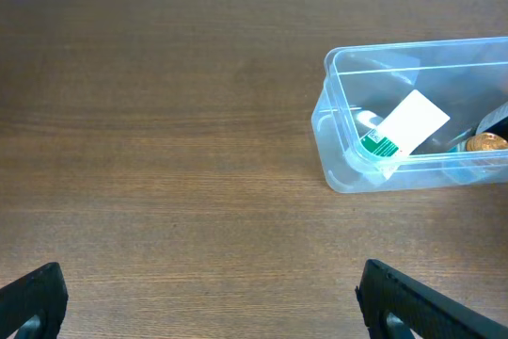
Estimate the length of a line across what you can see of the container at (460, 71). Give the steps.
Physical size ~ 15.3 cm
Edge pixels: (411, 43), (420, 187)
Size in the image = sqrt((420 - 411)**2 + (187 - 43)**2) = 144 px
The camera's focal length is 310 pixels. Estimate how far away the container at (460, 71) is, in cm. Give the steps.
Depth = focal length * physical size / size in the image = 310 * 15.3 / 144 = 32.9 cm
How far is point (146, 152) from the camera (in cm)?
36.5
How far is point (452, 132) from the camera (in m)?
0.381
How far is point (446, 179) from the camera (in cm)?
32.6
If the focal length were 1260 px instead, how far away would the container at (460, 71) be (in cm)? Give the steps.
Depth = focal length * physical size / size in the image = 1260 * 15.3 / 144 = 133.9 cm
